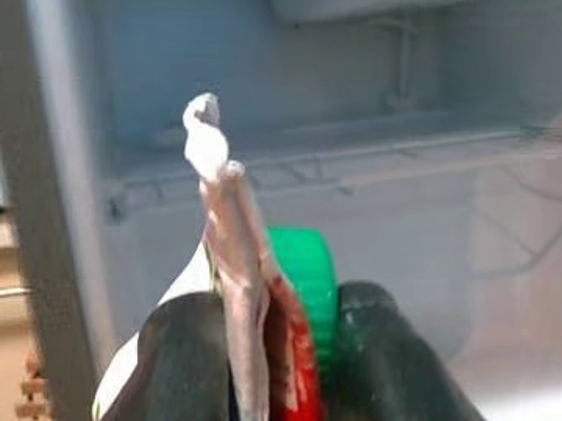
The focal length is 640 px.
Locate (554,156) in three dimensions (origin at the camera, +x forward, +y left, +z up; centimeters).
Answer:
(48.8, -19.8, 3.8)

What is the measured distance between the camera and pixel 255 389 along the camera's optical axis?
0.070 metres

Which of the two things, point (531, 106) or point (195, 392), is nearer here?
point (195, 392)

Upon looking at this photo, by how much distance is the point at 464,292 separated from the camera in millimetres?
549

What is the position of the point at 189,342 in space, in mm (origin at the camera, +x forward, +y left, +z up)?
(68, 10, -14)

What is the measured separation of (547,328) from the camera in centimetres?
54.8

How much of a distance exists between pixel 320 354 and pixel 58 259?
0.202 metres

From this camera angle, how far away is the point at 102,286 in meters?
0.261

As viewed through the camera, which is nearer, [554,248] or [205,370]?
[205,370]

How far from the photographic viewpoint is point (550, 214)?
51.9 centimetres

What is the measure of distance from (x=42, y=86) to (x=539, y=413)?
421mm

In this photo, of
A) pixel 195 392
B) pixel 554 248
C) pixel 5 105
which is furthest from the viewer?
pixel 554 248

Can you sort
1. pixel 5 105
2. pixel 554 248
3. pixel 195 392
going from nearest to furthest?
pixel 195 392 < pixel 5 105 < pixel 554 248

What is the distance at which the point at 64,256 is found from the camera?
0.254 metres

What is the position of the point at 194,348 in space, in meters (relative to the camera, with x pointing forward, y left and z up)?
(0.067, 0.009, -0.015)

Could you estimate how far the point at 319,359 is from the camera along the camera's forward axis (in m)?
0.076

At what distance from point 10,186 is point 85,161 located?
0.102 ft

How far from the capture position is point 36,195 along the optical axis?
0.246 m

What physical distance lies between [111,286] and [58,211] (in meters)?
0.039

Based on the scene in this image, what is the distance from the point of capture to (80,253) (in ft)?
0.837

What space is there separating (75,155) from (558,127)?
401 mm

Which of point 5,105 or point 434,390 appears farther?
point 5,105
